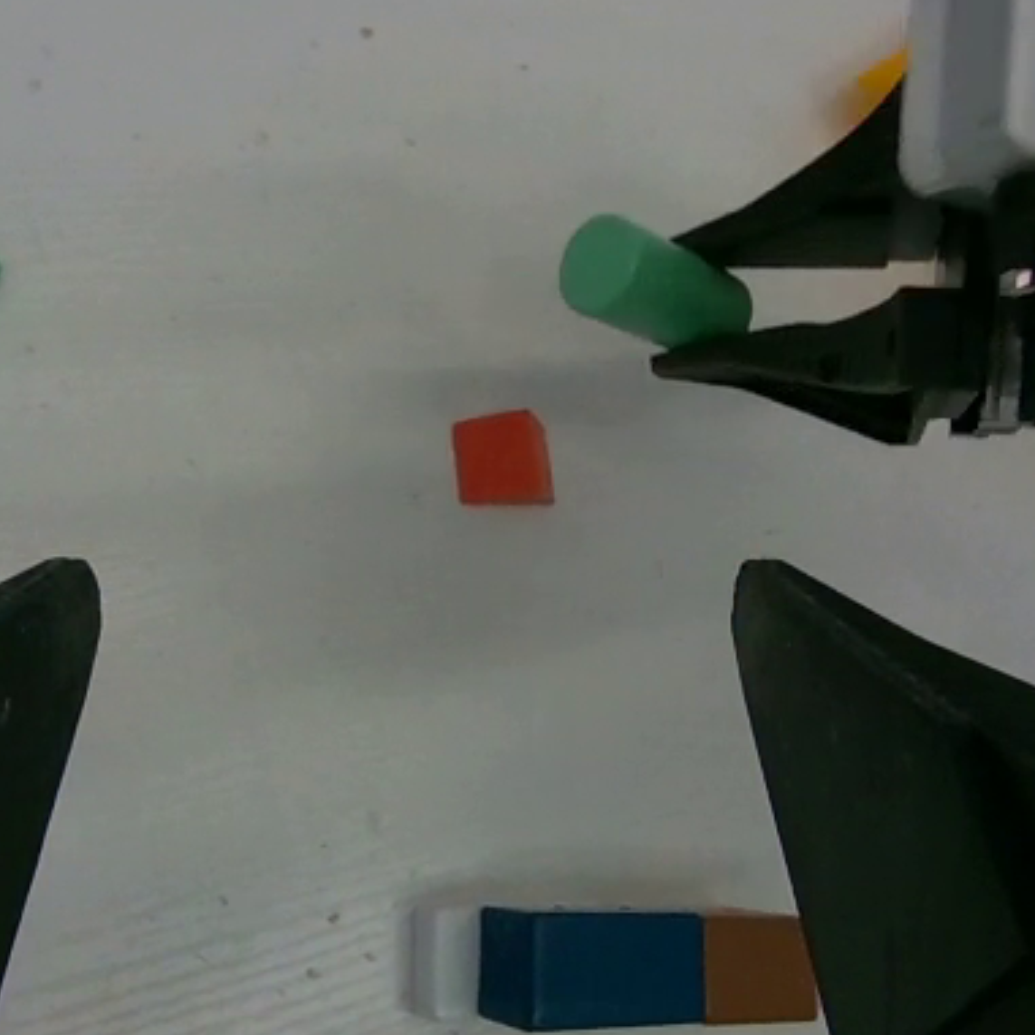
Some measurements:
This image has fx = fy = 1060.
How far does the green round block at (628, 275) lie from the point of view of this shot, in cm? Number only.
28.1
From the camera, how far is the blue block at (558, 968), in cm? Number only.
29.2
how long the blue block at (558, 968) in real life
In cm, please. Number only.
6.6
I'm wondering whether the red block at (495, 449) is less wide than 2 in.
yes
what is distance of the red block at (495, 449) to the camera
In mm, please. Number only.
367
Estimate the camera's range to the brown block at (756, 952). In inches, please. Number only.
12.7
